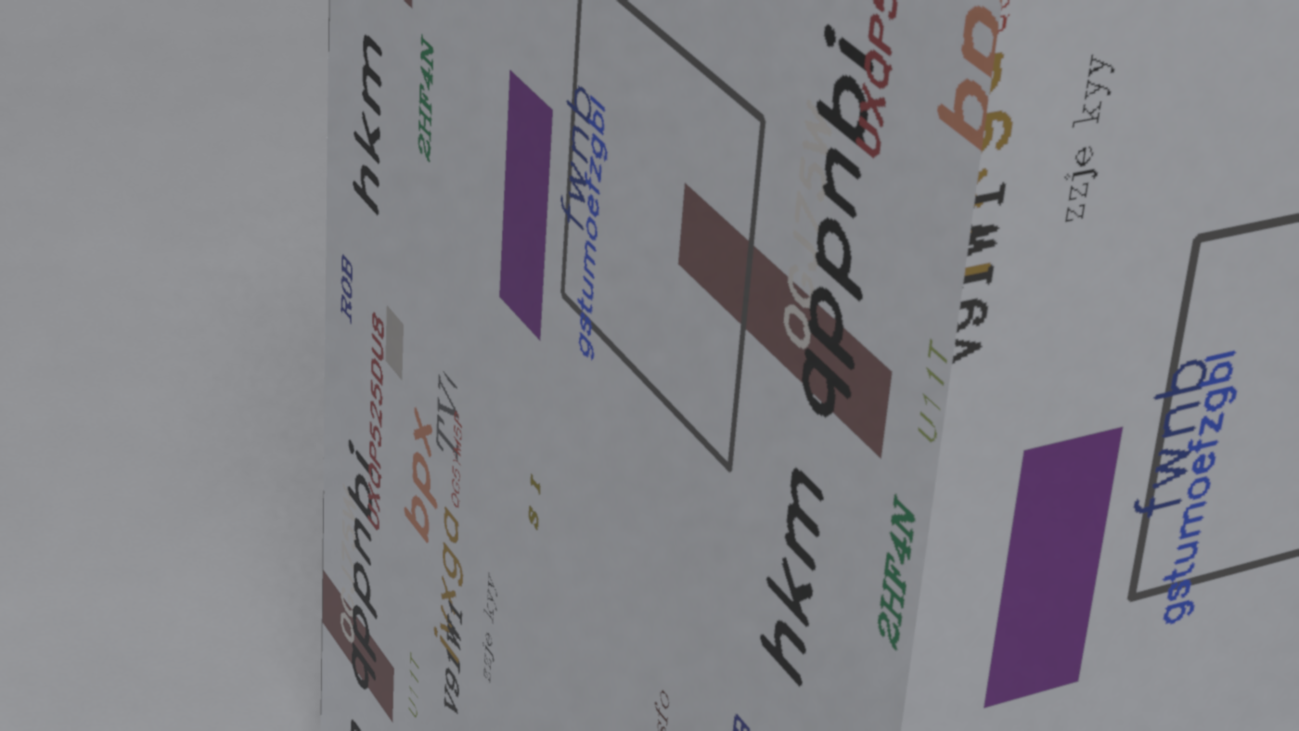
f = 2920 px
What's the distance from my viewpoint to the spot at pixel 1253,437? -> Depth: 305 millimetres.
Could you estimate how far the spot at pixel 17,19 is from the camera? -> Looks like 723 millimetres.
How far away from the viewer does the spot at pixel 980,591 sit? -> It's about 296 millimetres away.
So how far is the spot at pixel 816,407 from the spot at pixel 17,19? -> ~463 millimetres
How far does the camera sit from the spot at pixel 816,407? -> It's roughly 304 millimetres from the lens.
